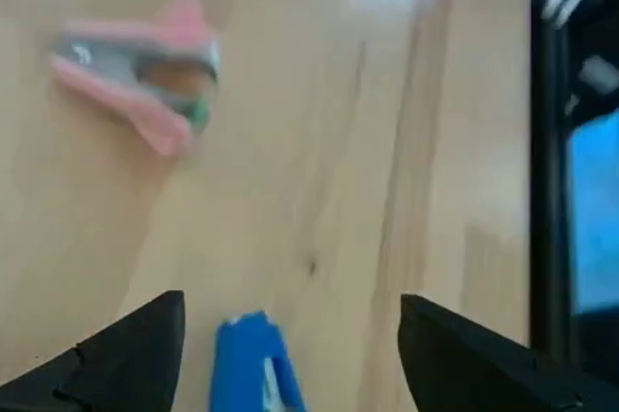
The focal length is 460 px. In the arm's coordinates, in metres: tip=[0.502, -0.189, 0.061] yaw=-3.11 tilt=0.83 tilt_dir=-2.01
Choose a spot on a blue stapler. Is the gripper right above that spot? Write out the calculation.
Blue stapler: at (255, 385)
Where the gripper would land: (207, 341)
Gap right in the image ~ 0.014 m
Gap up in the image ~ -0.014 m
Image right, in the arm's axes = (cos(yaw), sin(yaw)) = (cos(-3.11), sin(-3.11)) = (-1.000, -0.032)
Image up, in the arm's axes = (-sin(yaw), cos(yaw)) = (0.032, -1.000)
Move = gap right * image right + gap up * image up = 0.014 * (-1.000, -0.032) + (-0.014) * (0.032, -1.000) = (-0.014, 0.014) m
New position = tip + move = (0.502, -0.189) + (-0.014, 0.014) = (0.488, -0.175) m
Distance to move = sqrt((-0.014)**2 + 0.014**2) = 0.01980 m
Lined up (within 0.02 m)? 0.01980 < 0.02, so yes
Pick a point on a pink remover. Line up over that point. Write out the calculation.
Pink remover: at (136, 70)
Where the gripper would land: (207, 341)
Gap right in the image ~ -0.035 m
Gap up in the image ~ 0.092 m
Image right, in the arm's axes = (cos(yaw), sin(yaw)) = (cos(-3.11), sin(-3.11)) = (-1.000, -0.032)
Image up, in the arm's axes = (-sin(yaw), cos(yaw)) = (0.032, -1.000)
Move = gap right * image right + gap up * image up = -0.035 * (-1.000, -0.032) + 0.092 * (0.032, -1.000) = (0.038, -0.091) m
New position = tip + move = (0.502, -0.189) + (0.038, -0.091) = (0.540, -0.280) m
Distance to move = sqrt(0.038**2 + (-0.091)**2) = 0.099 m
Already lined up (within 0.02 m)? 0.099 >= 0.02, so no
